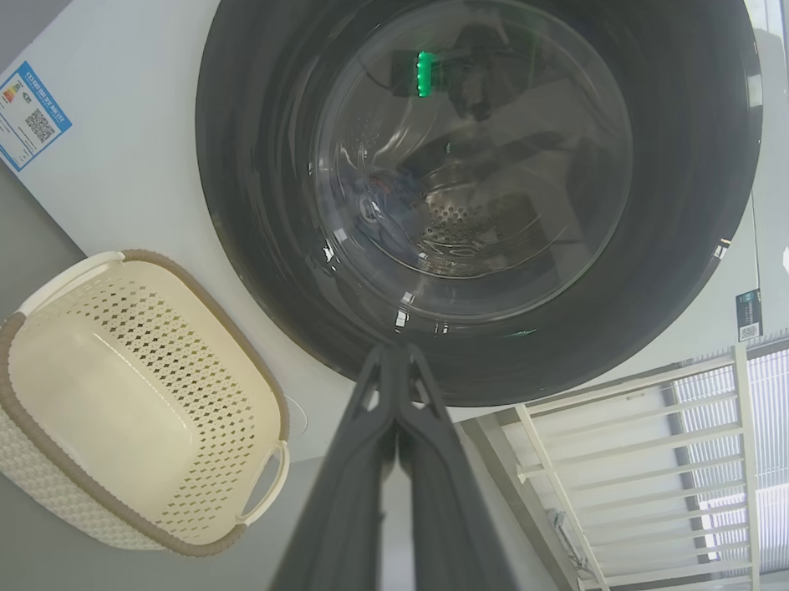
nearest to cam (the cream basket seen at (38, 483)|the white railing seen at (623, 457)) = cream basket
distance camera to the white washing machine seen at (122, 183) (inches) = 17
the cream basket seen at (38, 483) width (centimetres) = 28
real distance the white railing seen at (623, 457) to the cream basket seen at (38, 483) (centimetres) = 179
